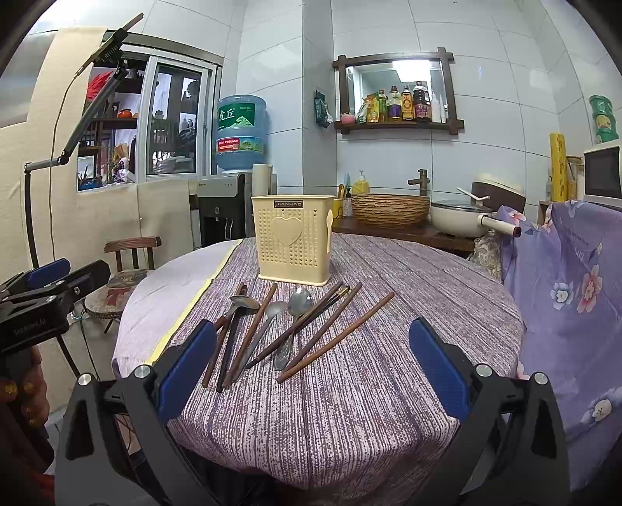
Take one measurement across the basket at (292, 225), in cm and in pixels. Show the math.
True size: about 13.6 cm
Edge pixels: (256, 240), (330, 240)
Apparent size = 330 - 256 = 74 px
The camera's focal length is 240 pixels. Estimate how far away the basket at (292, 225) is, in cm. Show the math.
Depth = focal length * true size / apparent size = 240 * 13.6 / 74 = 44.1 cm
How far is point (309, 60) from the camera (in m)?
1.01
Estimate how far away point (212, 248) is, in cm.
65.4
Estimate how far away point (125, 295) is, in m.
0.56
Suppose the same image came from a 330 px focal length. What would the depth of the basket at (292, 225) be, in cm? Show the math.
Depth = focal length * true size / apparent size = 330 * 13.6 / 74 = 60.6 cm
